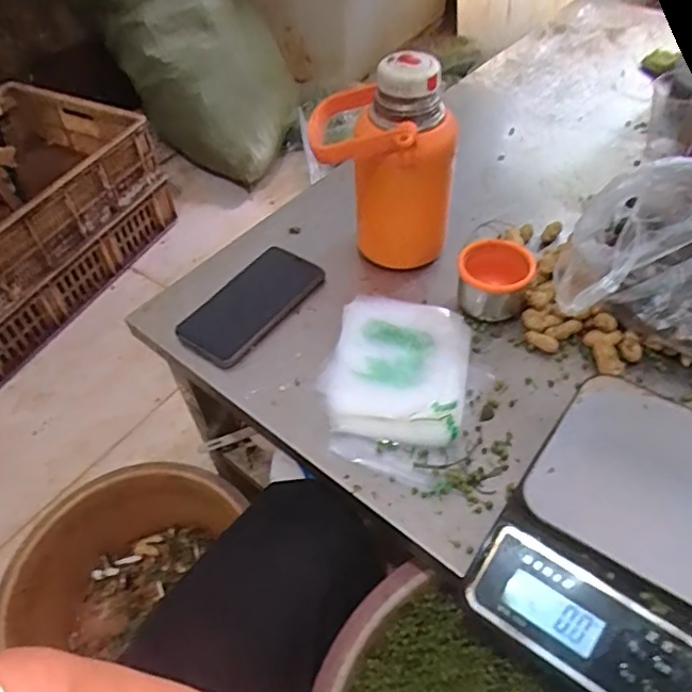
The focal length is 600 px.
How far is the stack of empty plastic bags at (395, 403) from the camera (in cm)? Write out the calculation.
Opposite edges: (400, 301), (401, 483)
Physical size parallel to the image plane ~ 16.1 cm
Size in pixels = sqrt((401 - 400)**2 + (483 - 301)**2) = 182 px
Distance from the camera = focal length * physical size / size in pixels = 600 * 16.1 / 182 = 53.1 cm
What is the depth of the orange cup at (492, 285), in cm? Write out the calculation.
Opposite edges: (495, 238), (495, 322)
Physical size parallel to the image plane ~ 8.1 cm
Size in pixels = 322 - 238 = 84 px
Distance from the camera = focal length * physical size / size in pixels = 600 * 8.1 / 84 = 57.9 cm
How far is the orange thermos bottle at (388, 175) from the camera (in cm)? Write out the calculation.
Opposite edges: (399, 51), (399, 271)
Physical size parallel to the image plane ~ 21.8 cm
Size in pixels = 271 - 51 = 220 px
Distance from the camera = focal length * physical size / size in pixels = 600 * 21.8 / 220 = 59.5 cm
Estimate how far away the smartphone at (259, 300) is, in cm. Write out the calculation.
Opposite edges: (196, 353), (304, 259)
Physical size parallel to the image plane ~ 14.5 cm
Size in pixels = sqrt((304 - 196)**2 + (353 - 259)**2) = 143 px
Distance from the camera = focal length * physical size / size in pixels = 600 * 14.5 / 143 = 60.8 cm
